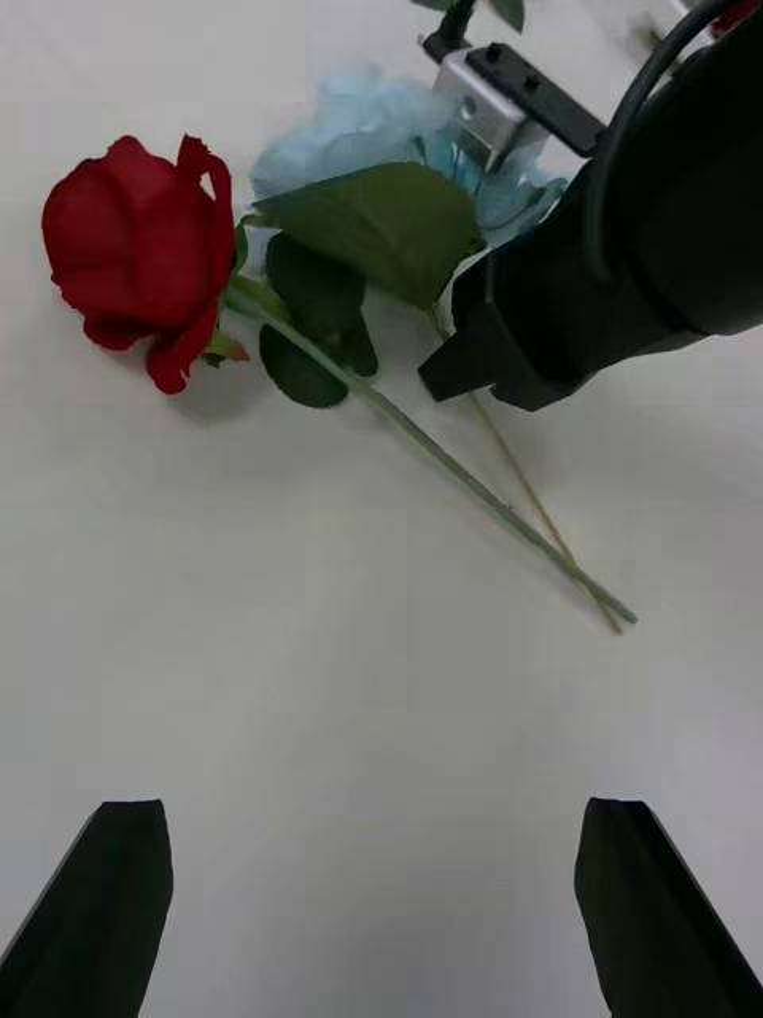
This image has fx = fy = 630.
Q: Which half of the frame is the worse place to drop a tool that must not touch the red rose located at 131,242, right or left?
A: left
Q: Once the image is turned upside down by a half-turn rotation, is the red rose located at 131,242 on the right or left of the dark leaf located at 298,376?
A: right
